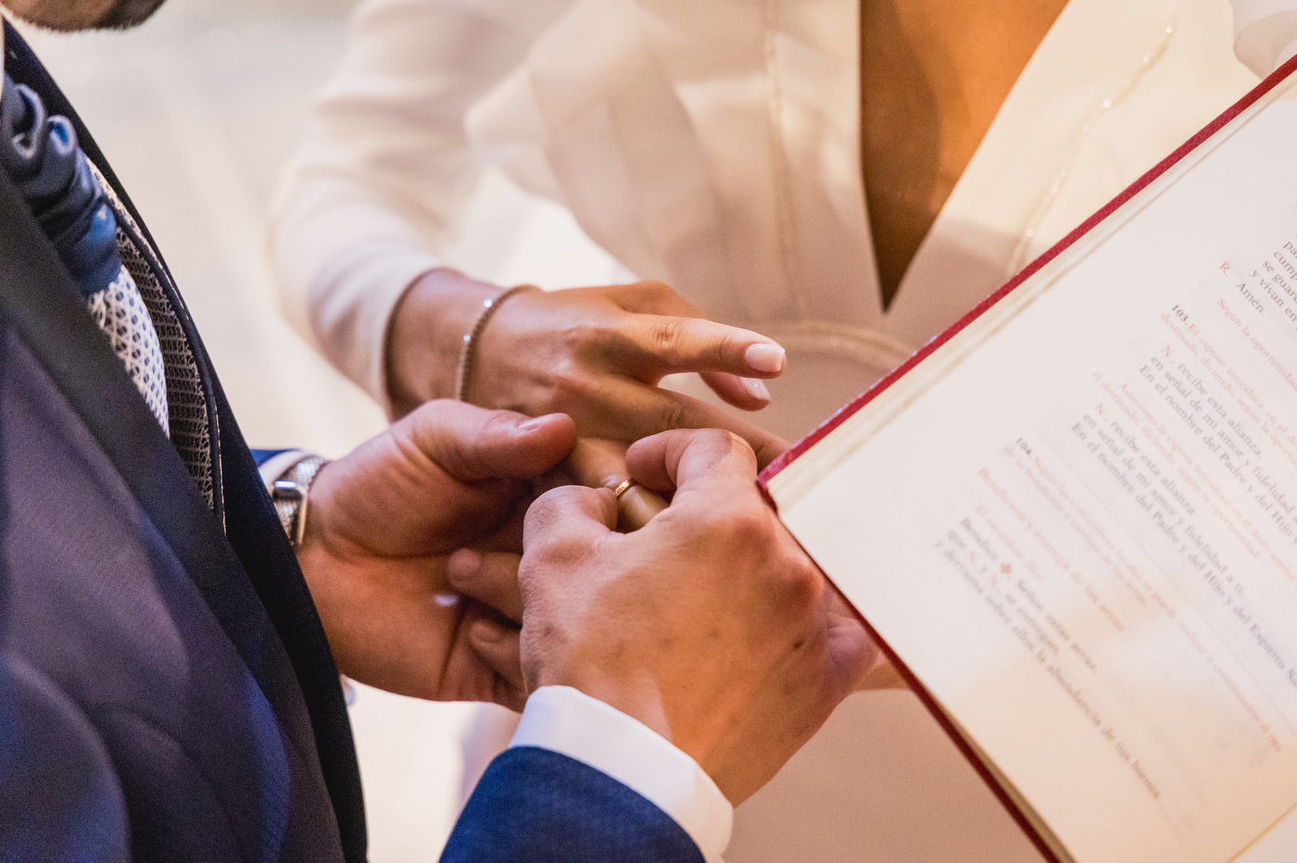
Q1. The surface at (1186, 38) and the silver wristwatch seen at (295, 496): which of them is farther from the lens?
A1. silver wristwatch seen at (295, 496)

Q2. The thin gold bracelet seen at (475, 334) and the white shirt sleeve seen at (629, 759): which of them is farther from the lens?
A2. thin gold bracelet

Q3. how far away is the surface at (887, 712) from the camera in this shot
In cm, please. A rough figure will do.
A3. 40

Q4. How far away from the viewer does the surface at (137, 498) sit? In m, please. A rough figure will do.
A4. 0.30

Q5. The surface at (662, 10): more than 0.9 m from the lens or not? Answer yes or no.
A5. no

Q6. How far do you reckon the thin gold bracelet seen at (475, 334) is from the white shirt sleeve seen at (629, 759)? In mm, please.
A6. 226

